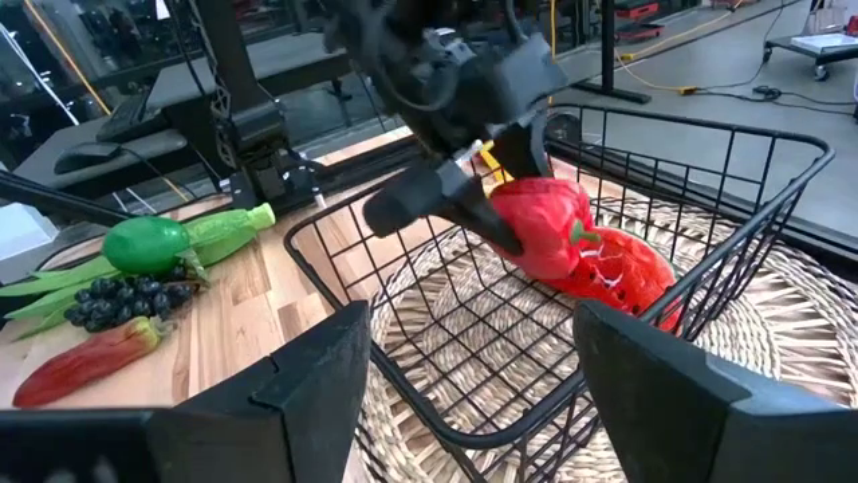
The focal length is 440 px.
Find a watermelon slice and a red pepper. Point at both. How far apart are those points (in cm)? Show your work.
Watermelon slice: pixel (624, 275), depth: about 32.4 cm
Red pepper: pixel (114, 348), depth: about 40.9 cm
Difference in the image plane: about 45.2 cm
Depth difference = 40.9 - 32.4 = 8.5 cm
Distance = sqrt(difference in the image plane^2 + depth difference^2) = sqrt(45.2^2 + 8.5^2) = 46.0 cm
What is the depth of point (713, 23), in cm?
392.3
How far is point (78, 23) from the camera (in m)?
2.707
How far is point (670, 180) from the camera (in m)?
0.469
